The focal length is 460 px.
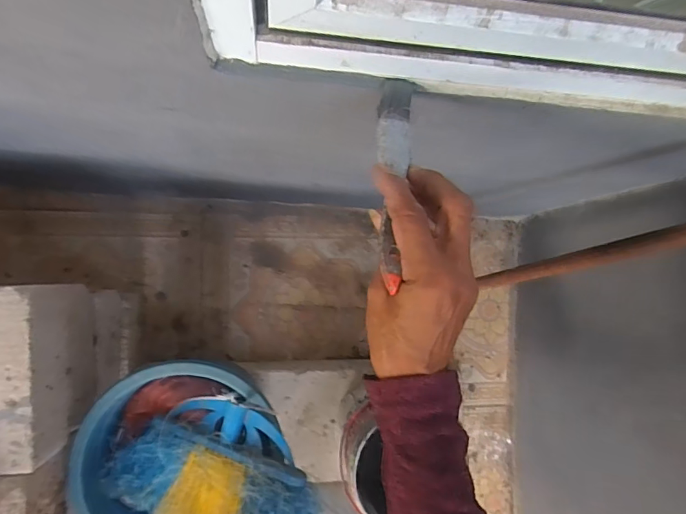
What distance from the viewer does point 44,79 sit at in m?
0.366

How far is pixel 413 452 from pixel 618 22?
0.309 m

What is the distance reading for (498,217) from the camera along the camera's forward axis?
1.011m

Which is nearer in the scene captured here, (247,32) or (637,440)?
(247,32)

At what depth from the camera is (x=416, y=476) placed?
28.3cm

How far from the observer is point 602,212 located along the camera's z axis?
74.9 cm

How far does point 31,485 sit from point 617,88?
2.273 ft

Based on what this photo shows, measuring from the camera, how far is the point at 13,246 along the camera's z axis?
2.892 ft

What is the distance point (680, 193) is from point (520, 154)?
25.6cm

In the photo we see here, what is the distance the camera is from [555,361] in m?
0.846

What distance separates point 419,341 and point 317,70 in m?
0.218

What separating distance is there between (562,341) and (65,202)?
0.978m

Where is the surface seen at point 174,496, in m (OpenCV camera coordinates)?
(-0.210, 0.300, 0.577)

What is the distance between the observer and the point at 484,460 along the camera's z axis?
3.239ft

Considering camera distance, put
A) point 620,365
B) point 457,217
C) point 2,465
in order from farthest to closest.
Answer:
point 620,365, point 2,465, point 457,217

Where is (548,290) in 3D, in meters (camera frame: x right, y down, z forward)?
(0.387, 0.064, 0.869)

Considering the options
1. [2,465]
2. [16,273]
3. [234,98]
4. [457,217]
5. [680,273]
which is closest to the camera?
[457,217]

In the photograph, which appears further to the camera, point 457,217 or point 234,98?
point 234,98

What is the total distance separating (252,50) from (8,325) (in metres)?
0.398

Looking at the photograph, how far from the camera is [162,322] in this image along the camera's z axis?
0.909 m

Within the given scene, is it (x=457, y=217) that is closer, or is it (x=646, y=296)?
(x=457, y=217)

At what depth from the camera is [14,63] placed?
340 millimetres

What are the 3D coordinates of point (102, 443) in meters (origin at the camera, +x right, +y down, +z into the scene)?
(-0.305, 0.237, 0.585)
